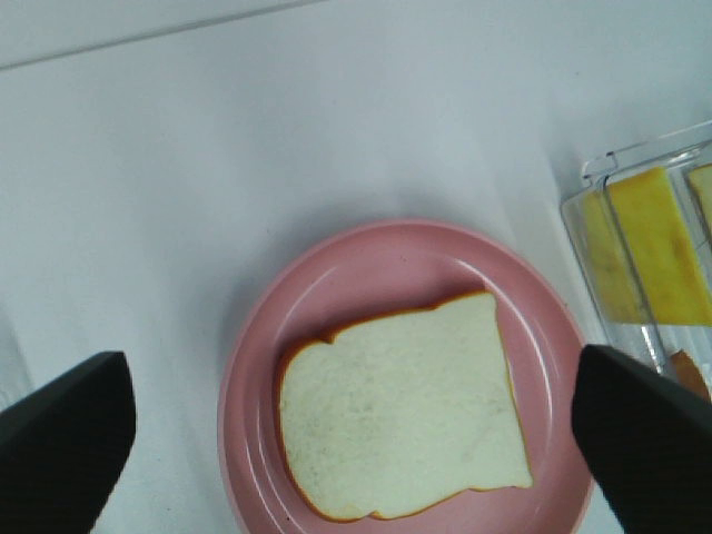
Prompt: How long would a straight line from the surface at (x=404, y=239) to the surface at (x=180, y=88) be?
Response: About 153 mm

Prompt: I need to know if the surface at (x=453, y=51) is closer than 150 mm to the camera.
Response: No

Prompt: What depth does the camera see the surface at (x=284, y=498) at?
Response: About 288 mm

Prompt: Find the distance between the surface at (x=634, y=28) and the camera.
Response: About 385 mm

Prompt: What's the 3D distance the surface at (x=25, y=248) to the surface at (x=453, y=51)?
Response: About 273 mm

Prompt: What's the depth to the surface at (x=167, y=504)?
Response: About 285 mm

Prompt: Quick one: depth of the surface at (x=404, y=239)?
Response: About 313 mm

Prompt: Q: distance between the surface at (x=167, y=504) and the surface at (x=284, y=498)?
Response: About 60 mm

